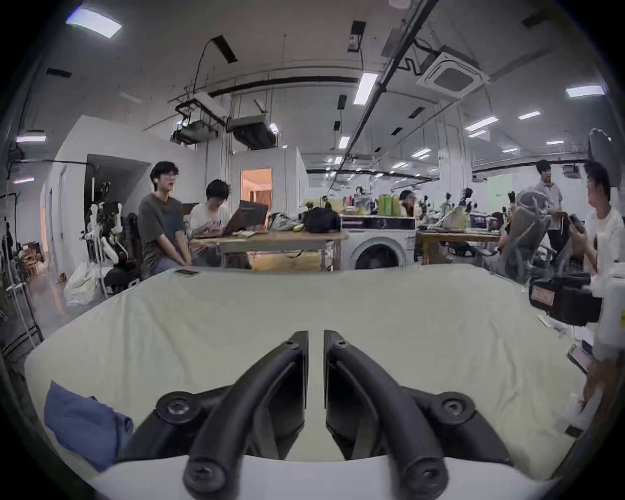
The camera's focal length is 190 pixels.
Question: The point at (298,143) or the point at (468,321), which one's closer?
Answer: point at (468,321)

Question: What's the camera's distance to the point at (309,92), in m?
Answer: 4.67

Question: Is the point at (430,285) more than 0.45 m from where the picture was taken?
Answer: yes

